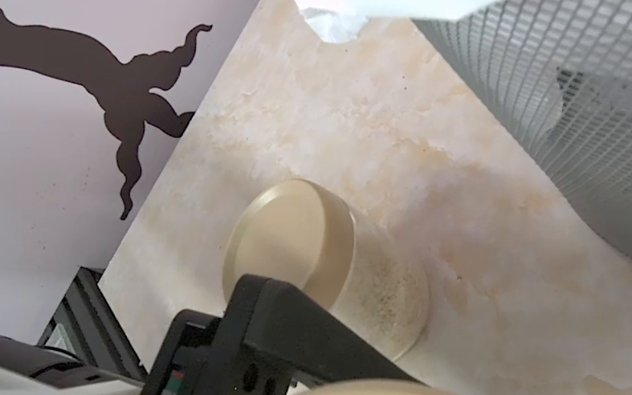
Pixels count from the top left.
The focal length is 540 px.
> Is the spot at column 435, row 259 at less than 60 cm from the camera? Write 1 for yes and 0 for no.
1
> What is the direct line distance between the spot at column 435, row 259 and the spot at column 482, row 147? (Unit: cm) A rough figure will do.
about 8 cm
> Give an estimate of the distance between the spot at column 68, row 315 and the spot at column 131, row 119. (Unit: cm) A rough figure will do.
about 24 cm
